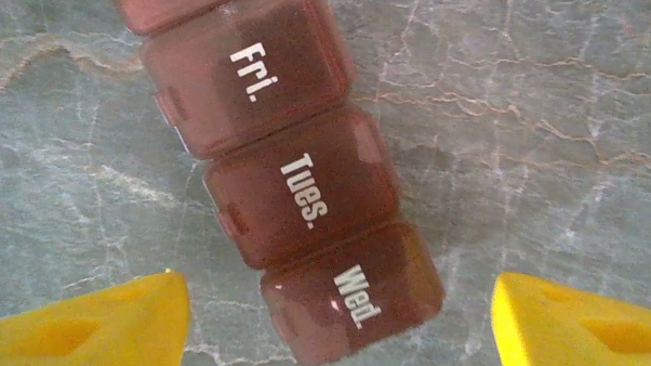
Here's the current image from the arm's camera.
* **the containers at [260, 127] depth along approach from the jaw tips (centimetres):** 1.6
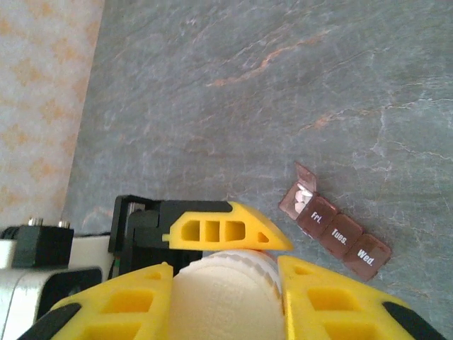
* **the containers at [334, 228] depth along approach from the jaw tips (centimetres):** 15.1
